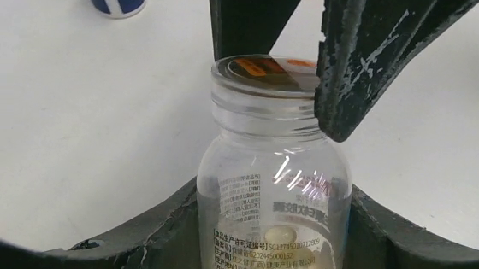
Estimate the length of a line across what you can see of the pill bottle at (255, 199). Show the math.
Physical size ≈ 4.7 cm
Edge pixels: (198, 199), (349, 199)
Apparent size = 349 - 198 = 151 px
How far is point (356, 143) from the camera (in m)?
0.273
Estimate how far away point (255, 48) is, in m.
0.115
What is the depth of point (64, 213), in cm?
22.8
